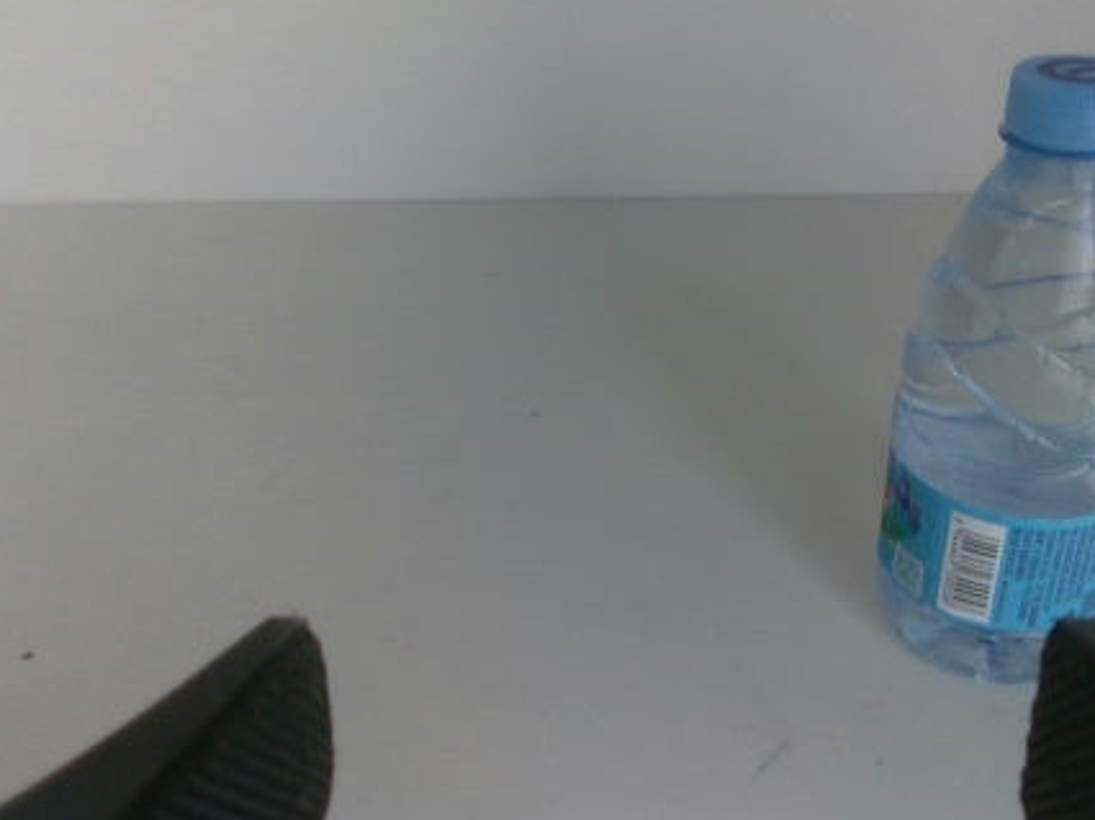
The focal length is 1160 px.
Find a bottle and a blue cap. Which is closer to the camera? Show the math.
Bottle: pixel (1026, 407), depth ≈ 27.3 cm
Blue cap: pixel (1078, 93), depth ≈ 24.5 cm
Comparison: 24.5 < 27.3
Answer: blue cap
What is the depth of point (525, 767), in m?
0.300
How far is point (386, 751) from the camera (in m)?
0.306
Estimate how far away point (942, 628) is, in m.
0.313
